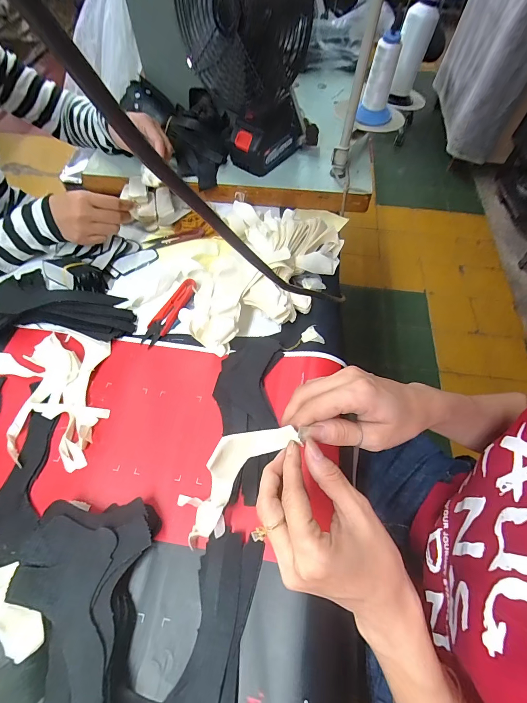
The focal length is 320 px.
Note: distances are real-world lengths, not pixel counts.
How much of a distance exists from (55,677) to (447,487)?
434 mm

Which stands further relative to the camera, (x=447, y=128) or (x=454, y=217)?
(x=447, y=128)

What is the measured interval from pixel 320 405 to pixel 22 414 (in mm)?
349

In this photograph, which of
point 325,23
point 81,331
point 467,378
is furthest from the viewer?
point 467,378

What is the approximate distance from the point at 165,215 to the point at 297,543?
1.818 ft

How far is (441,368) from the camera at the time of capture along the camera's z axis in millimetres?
1215

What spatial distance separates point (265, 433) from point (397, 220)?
1.729m

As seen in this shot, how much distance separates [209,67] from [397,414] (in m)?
0.567

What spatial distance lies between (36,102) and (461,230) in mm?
1731

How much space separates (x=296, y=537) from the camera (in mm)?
198

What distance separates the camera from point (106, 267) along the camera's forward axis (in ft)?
1.633

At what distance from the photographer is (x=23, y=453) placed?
0.362m

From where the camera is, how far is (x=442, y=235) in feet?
5.186

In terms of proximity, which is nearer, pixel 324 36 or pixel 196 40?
pixel 196 40

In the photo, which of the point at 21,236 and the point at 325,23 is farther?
the point at 325,23

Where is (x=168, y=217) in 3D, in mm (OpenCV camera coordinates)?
(-166, -236, 572)

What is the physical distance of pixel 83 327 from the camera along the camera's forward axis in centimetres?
43.1

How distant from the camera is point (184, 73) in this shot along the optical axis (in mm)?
597

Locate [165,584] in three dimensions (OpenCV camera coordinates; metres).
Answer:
(-0.094, 0.225, 0.304)

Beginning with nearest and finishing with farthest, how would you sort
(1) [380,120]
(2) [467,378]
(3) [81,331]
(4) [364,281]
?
1. (3) [81,331]
2. (1) [380,120]
3. (2) [467,378]
4. (4) [364,281]

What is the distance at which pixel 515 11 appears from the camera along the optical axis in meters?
1.237

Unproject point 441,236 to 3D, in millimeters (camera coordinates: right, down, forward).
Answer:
(881, -565, 1574)

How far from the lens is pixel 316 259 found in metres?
0.481
